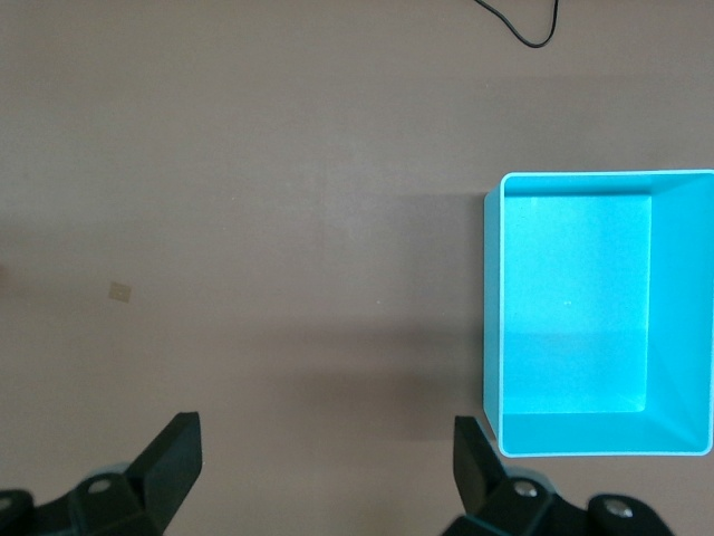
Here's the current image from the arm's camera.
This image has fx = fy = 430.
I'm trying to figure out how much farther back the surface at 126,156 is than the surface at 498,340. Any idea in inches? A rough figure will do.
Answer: 3 inches
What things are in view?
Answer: A blue open bin, a black cable, a small tan square mark and two black gripper fingers are seen over a plain greyish-beige surface.
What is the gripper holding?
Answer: The gripper isn't holding anything; its fingers are open with nothing between them.
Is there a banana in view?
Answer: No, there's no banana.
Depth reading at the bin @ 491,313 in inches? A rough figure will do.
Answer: 21 inches
